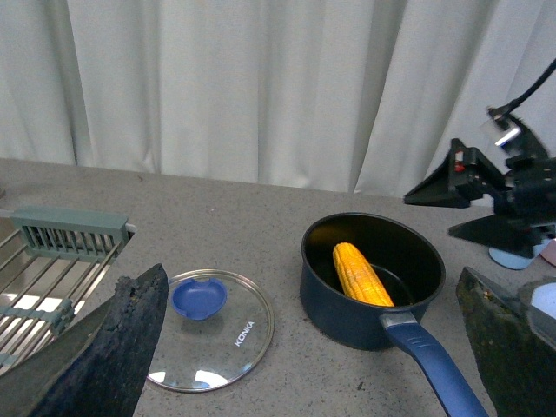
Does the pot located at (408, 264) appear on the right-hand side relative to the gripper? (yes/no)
yes
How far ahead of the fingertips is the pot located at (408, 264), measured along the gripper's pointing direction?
around 29.6 centimeters
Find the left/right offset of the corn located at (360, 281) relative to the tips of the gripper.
8.8 centimeters right
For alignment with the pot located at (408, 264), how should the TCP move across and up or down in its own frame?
16.9 centimeters right, 23.0 centimeters down
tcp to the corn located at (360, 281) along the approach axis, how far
around 23.8 centimeters
